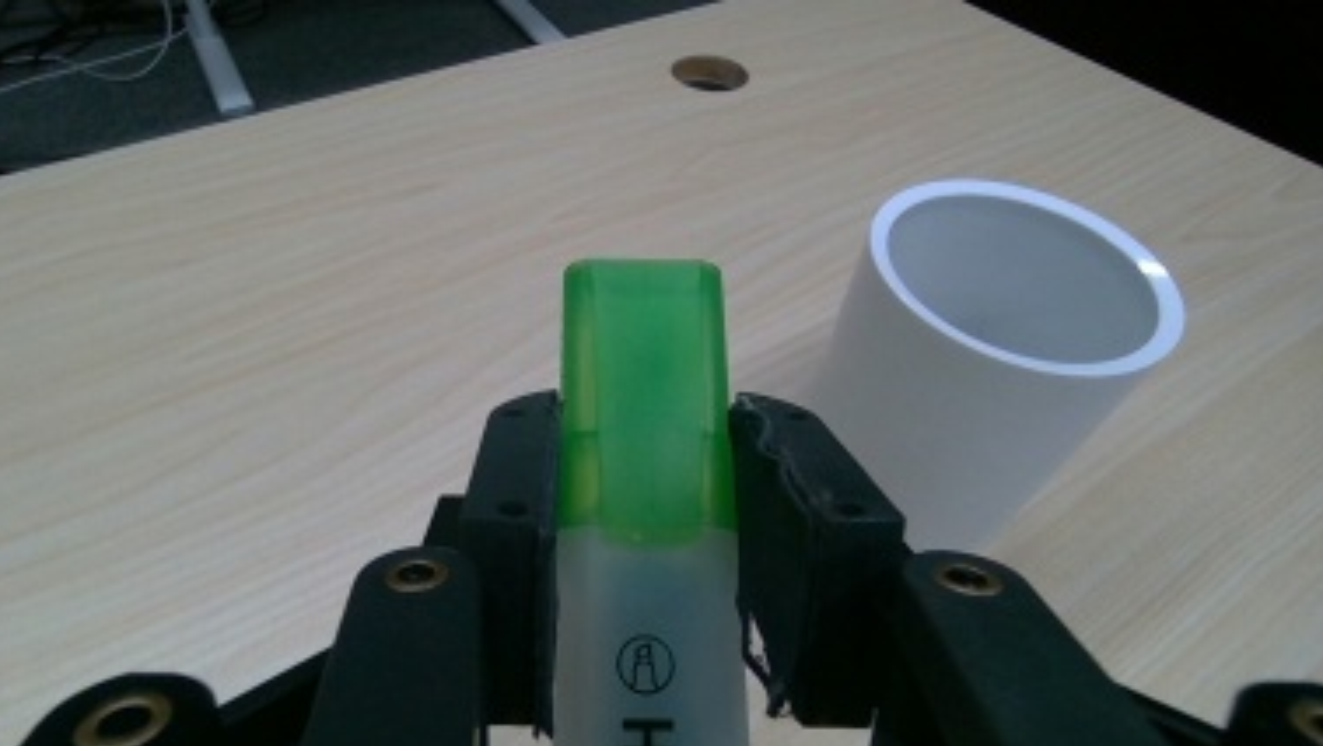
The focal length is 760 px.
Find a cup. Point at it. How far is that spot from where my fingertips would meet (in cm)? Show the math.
Where the fingertips would meet: pixel (649, 471), depth ≈ 11.4 cm
Cup: pixel (985, 351), depth ≈ 19.4 cm
Ahead = object depth − fingertip depth = 19.4 − 11.4 = 8.0 cm
Right of the fingertips ≈ 9.3 cm
Down from the fingertips ≈ -2.5 cm
Straight-line distance = √(ahead² + right² + down²) = √(8.0² + 9.3² + (-2.5)²) = 12.5 cm
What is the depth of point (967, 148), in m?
0.44
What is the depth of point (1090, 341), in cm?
23.6
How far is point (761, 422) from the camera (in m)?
0.10
